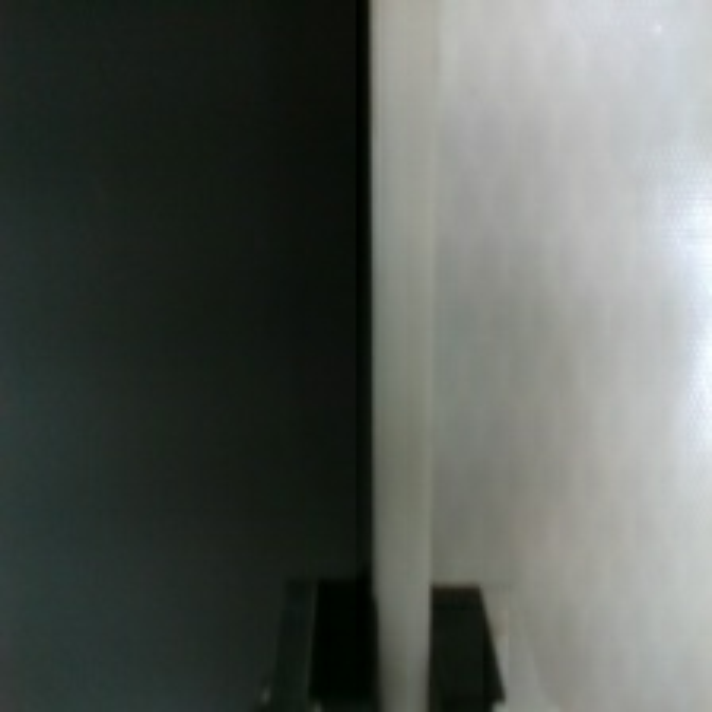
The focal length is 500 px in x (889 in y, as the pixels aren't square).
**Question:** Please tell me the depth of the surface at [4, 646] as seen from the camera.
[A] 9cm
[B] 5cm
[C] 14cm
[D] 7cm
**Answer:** C

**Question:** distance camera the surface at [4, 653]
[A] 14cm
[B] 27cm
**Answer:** A

